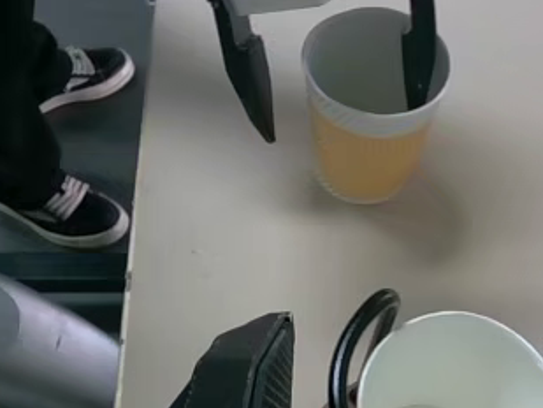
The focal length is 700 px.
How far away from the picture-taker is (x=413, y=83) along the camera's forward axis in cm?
32.8

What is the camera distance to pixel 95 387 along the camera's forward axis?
1.680 ft

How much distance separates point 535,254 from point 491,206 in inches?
1.47

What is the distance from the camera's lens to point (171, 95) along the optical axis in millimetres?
435

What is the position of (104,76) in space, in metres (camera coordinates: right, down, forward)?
(-0.313, -0.241, 1.386)

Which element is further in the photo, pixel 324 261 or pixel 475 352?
pixel 324 261

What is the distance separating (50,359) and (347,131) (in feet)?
0.907

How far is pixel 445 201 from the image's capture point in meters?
0.392

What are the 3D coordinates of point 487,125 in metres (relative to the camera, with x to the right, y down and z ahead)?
(0.134, -0.048, 0.422)

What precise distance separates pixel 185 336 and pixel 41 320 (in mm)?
181

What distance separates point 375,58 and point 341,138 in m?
0.054

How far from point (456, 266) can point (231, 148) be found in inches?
5.76

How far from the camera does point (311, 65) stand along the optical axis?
347mm

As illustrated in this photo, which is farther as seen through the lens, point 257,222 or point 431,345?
point 257,222

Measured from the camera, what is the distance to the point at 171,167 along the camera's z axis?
406mm

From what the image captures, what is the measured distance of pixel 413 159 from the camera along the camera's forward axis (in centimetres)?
36.7

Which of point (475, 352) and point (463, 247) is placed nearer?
point (475, 352)

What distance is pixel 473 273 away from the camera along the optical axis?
0.366m

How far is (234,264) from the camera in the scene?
37.2 cm

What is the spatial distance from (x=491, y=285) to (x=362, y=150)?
0.102m

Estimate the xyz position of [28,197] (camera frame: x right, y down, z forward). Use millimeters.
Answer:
(-382, -8, 1157)
